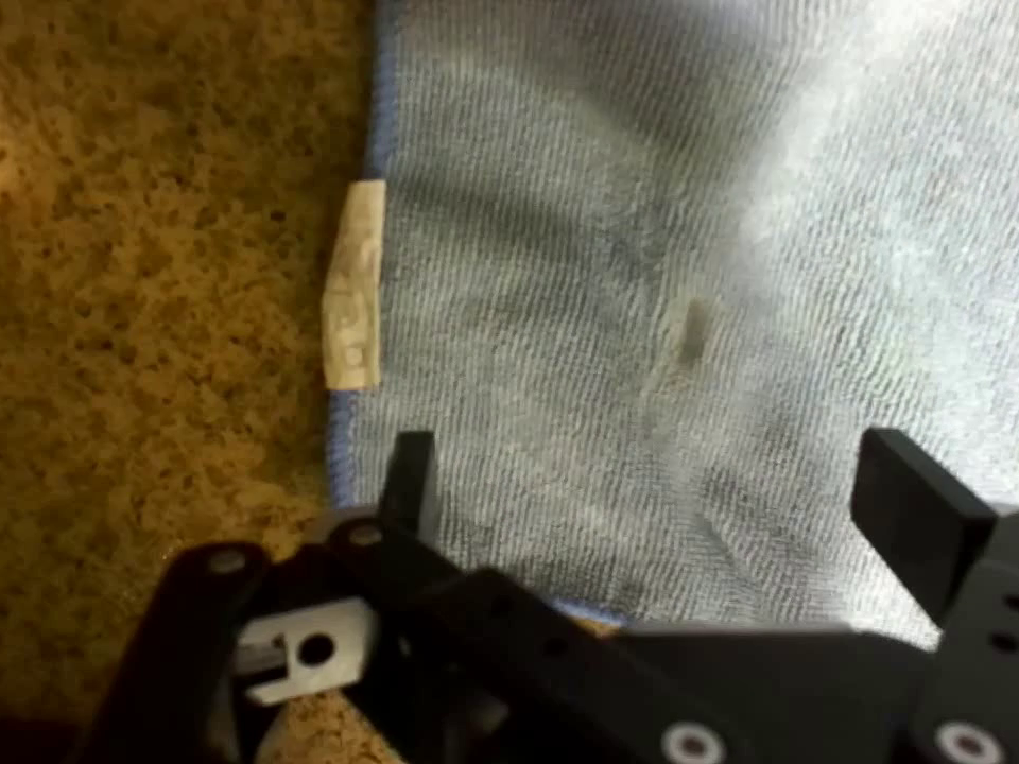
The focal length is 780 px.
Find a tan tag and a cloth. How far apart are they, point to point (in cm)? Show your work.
Tan tag: pixel (356, 261), depth: about 17.0 cm
Cloth: pixel (784, 221), depth: about 17.9 cm
Gap in the image plane: about 9.7 cm
Depth gap = 17.9 - 17.0 = 0.9 cm
Total distance = sqrt(gap in the image plane^2 + depth gap^2) = sqrt(9.7^2 + 0.9^2) = 9.7 cm
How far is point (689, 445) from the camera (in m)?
0.190
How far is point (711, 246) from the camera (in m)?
0.180
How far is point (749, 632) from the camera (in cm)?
9.7
